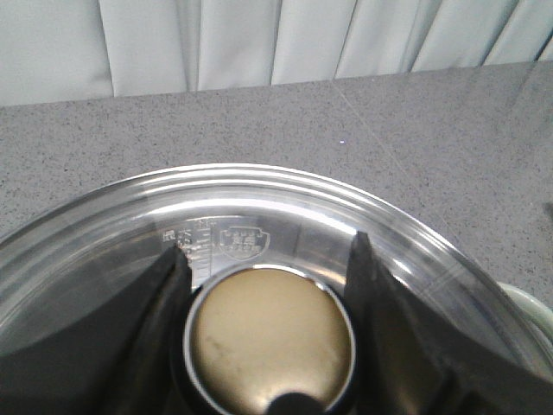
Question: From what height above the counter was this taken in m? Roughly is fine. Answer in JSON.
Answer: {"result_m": 0.29}

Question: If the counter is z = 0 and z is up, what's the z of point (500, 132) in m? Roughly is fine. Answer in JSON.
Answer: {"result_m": 0.00}

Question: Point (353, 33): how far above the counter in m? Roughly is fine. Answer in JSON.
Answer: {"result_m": 0.06}

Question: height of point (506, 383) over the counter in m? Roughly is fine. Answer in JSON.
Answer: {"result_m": 0.22}

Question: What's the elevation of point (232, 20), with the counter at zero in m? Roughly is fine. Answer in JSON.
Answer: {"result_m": 0.08}

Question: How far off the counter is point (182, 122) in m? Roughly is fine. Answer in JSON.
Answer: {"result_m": 0.00}

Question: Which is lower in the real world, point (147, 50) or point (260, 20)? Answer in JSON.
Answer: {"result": "point (147, 50)"}

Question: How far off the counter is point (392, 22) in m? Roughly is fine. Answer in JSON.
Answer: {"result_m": 0.07}

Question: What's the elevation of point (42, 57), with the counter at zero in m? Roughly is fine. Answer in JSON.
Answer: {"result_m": 0.05}

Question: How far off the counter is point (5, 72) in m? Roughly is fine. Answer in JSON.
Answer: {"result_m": 0.04}

